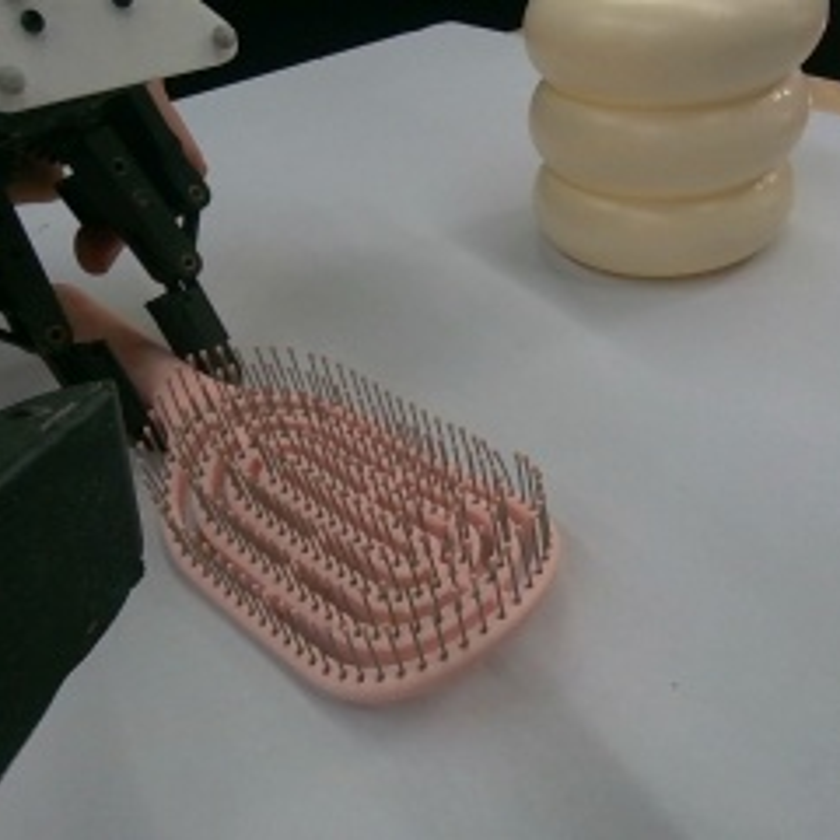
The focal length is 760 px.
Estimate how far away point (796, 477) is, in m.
0.207
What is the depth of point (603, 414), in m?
0.236
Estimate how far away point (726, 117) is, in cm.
25.2
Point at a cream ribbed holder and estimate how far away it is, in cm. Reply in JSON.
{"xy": [673, 92], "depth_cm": 24.5}
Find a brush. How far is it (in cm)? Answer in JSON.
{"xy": [358, 526], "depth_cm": 19.9}
